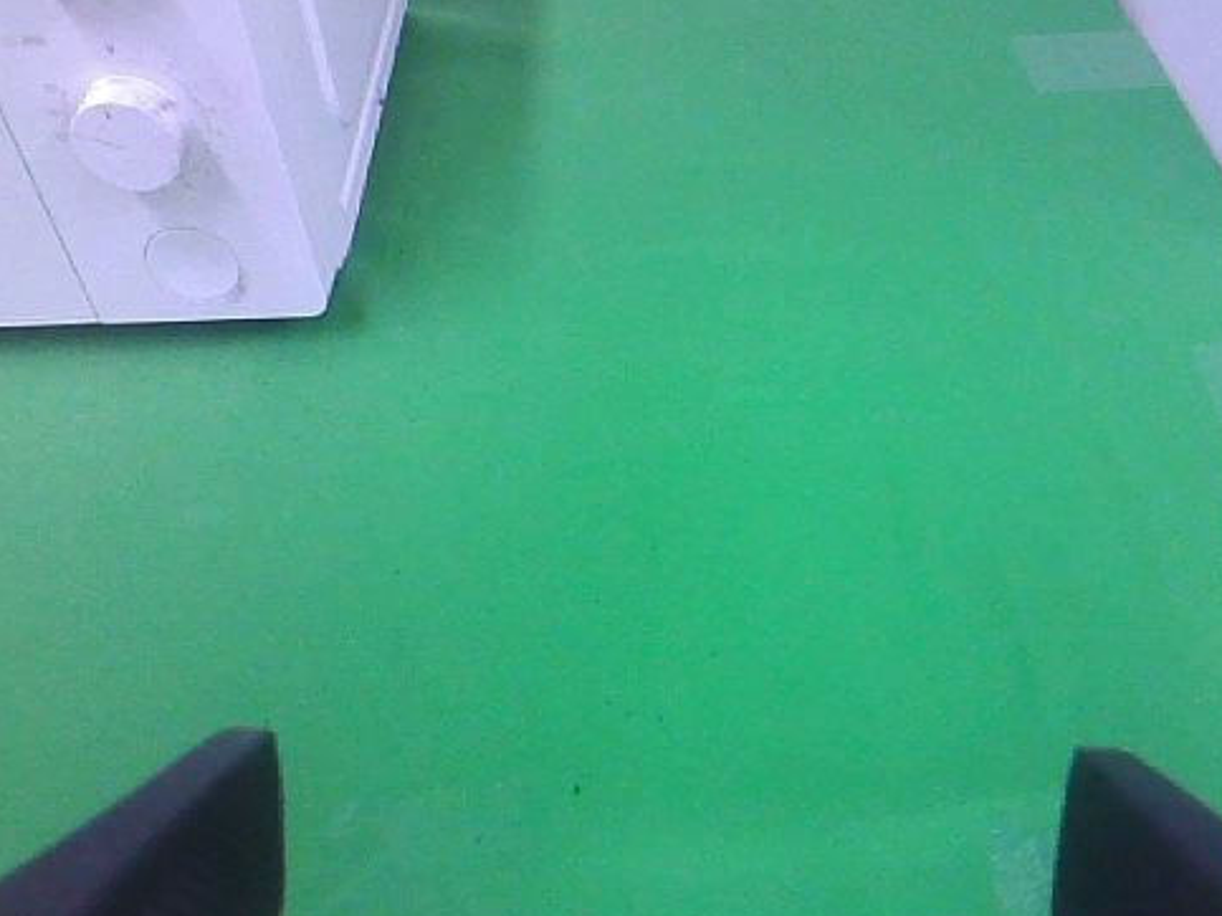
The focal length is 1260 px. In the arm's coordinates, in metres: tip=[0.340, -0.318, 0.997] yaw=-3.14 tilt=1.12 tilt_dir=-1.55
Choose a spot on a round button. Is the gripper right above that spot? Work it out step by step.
Round button: pixel (193, 261)
Going straight down, the gripper lands: below the image
Offset right in the image ≈ -0.187 m
Offset up in the image ≈ 0.347 m
Image right, in the arm's axes = (cos(yaw), sin(yaw)) = (cos(-3.14), sin(-3.14)) = (-1.000, -0.002)
Image up, in the arm's axes = (-sin(yaw), cos(yaw)) = (0.002, -1.000)
Move = offset right × image right + offset up × image up = -0.187 × (-1.000, -0.002) + 0.347 × (0.002, -1.000) = (0.188, -0.347) m
New position = tip + move = (0.340, -0.318) + (0.188, -0.347) = (0.528, -0.665) m
Length of the move = √(0.188² + (-0.347)²) = 0.395 m
Lined up (within 0.02 m)? 0.395 ≥ 0.02, so no
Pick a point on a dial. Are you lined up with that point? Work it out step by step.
Dial: pixel (135, 130)
Going straight down, the gripper lands: below the image
Offset right in the image ≈ -0.183 m
Offset up in the image ≈ 0.329 m
Image right, in the arm's axes = (cos(yaw), sin(yaw)) = (cos(-3.14), sin(-3.14)) = (-1.000, -0.002)
Image up, in the arm's axes = (-sin(yaw), cos(yaw)) = (0.002, -1.000)
Move = offset right × image right + offset up × image up = -0.183 × (-1.000, -0.002) + 0.329 × (0.002, -1.000) = (0.184, -0.329) m
New position = tip + move = (0.340, -0.318) + (0.184, -0.329) = (0.524, -0.647) m
Length of the move = √(0.184² + (-0.329)²) = 0.377 m
Lined up (within 0.02 m)? 0.377 ≥ 0.02, so no
